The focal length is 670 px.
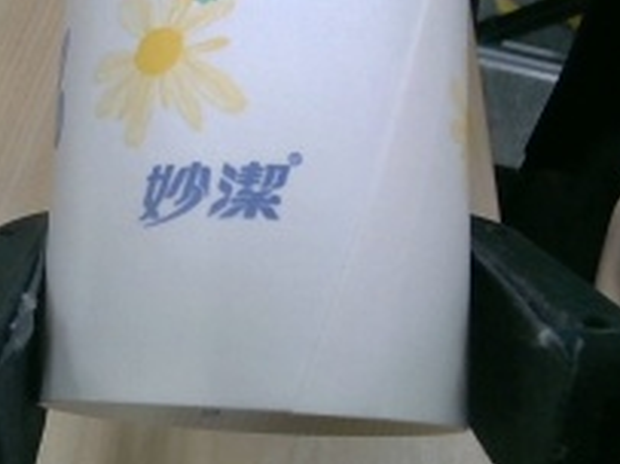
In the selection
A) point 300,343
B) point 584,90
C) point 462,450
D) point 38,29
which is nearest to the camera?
point 300,343

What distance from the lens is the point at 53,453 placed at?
5.39 inches

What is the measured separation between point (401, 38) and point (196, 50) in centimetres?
2.0

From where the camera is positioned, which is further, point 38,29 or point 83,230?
point 38,29

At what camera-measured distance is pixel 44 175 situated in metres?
0.173

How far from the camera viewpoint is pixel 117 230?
0.063 m

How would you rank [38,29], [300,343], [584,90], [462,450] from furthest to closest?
[584,90] > [38,29] > [462,450] > [300,343]

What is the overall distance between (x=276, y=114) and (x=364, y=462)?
119 millimetres

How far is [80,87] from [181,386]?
35mm

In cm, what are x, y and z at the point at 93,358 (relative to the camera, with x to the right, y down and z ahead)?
(-2.1, 1.2, 6.2)

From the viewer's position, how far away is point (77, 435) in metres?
0.141

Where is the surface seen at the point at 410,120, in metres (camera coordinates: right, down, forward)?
(0.009, -0.011, 0.067)

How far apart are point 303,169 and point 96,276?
2.3 centimetres

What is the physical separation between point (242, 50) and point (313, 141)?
0.011 metres

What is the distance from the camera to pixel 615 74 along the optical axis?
0.408 metres

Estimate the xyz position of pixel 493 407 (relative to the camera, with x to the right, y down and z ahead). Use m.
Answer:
(0.020, 0.019, 0.079)

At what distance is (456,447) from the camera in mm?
170

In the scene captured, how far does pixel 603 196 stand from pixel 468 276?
0.274 metres

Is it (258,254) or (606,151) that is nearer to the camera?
(258,254)

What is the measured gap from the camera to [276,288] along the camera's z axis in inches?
2.35

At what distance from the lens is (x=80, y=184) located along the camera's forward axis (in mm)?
67

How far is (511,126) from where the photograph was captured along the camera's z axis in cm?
124.3
